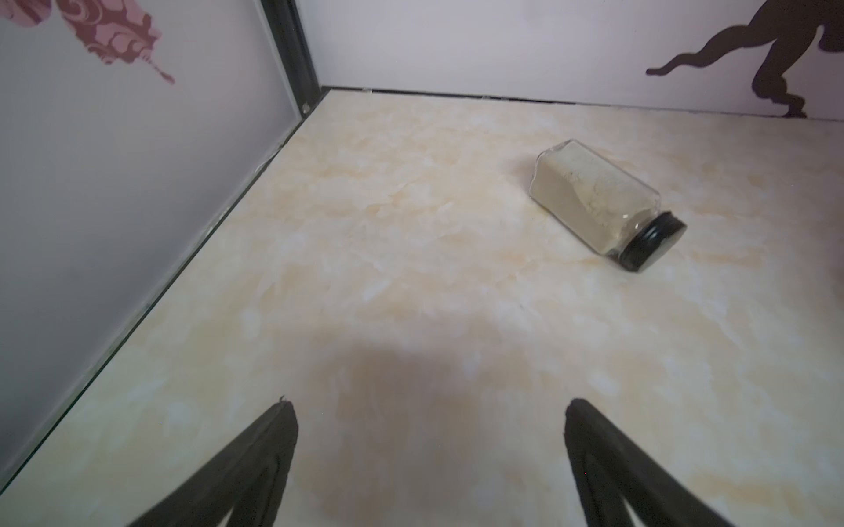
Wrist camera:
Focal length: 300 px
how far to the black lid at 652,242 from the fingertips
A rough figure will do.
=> 18 cm
